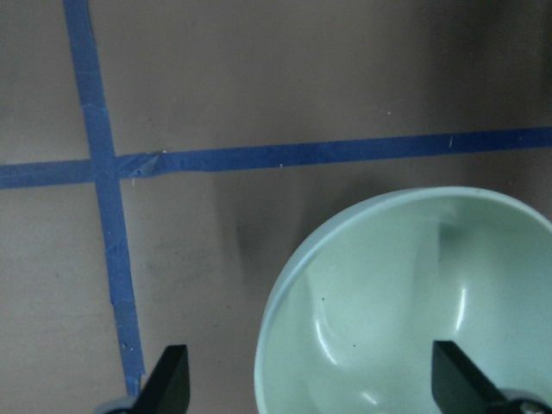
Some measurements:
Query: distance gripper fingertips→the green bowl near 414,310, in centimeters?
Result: 7.4 cm
